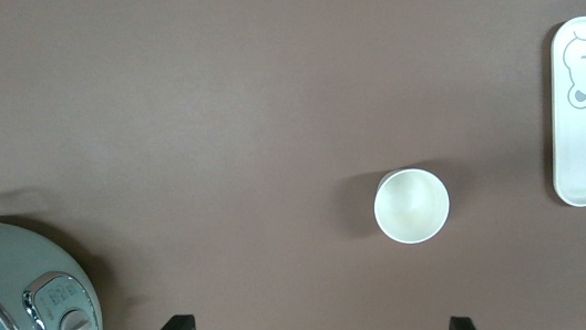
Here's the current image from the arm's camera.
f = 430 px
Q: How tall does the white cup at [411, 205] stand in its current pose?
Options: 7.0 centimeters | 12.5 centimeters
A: 7.0 centimeters
